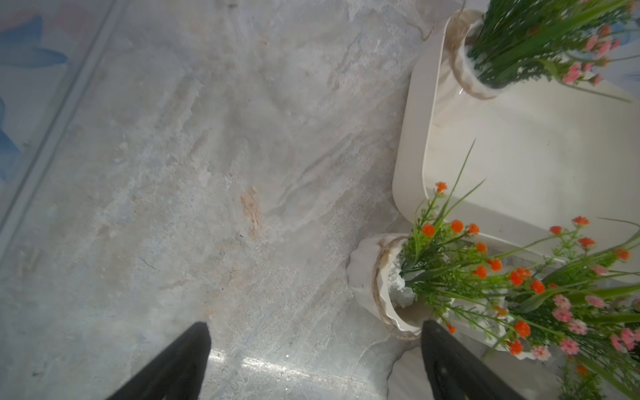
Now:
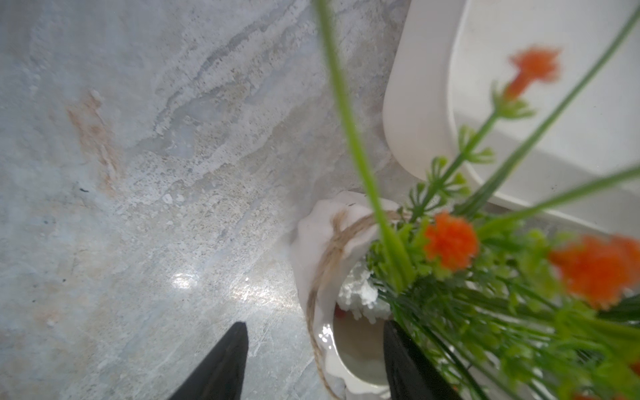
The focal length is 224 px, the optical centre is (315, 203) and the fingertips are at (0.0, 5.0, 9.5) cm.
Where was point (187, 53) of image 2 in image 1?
[296, 167]
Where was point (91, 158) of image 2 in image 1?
[247, 219]
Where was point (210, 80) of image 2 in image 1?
[306, 179]
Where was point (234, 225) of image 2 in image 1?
[315, 255]
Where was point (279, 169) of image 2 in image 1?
[339, 223]
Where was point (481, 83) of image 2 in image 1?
[440, 173]
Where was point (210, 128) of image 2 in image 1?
[305, 202]
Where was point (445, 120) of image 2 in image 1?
[423, 192]
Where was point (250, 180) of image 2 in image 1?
[324, 229]
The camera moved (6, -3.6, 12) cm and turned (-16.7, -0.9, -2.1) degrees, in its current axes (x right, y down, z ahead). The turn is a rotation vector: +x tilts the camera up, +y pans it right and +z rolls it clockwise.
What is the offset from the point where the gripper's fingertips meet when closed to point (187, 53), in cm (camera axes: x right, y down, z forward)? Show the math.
Same point in image 1: (296, 167)
Lens distortion: small
Without the rotation = (296, 167) rotated by (16.7, 0.9, 2.1) degrees = (301, 94)
Shift in x = 301 − 187 = 114 px
Pixels from centre = 301 − 315 = -14 px
Depth = (focal length × move right − pixels from centre × move ahead) / shift = (224 × 6 − (-14) × 12) / 114 = (1344 − (-168)) / 114 = 1512 / 114 = 13.3 cm
Right of the camera ≈ -7.7 cm
Down from the camera ≈ -8.4 cm
Offset = (right, down, depth) − fingertips = (-7.7, -8.4, 13.3) − (0.0, 5.0, 9.5) = (-7.7, -13.4, 3.8) cm
Between the fingers? no
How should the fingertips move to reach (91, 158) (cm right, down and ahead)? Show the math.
Same point in image 1: (247, 219)
Lens distortion: small
Without the rotation = (247, 219) rotated by (16.7, 0.9, 2.1) degrees = (250, 150)
Shift in x = 250 − 91 = 159 px
Pixels from centre = 250 − 315 = -65 px
Depth = (focal length × move right − pixels from centre × move ahead) / shift = (224 × 6 − (-65) × 12) / 159 = (1344 − (-780)) / 159 = 2124 / 159 = 13.4 cm
Right of the camera ≈ -13.4 cm
Down from the camera ≈ -2.5 cm
Offset = (right, down, depth) − fingertips = (-13.4, -2.5, 13.4) − (0.0, 5.0, 9.5) = (-13.4, -7.5, 3.9) cm
Between the fingers? no
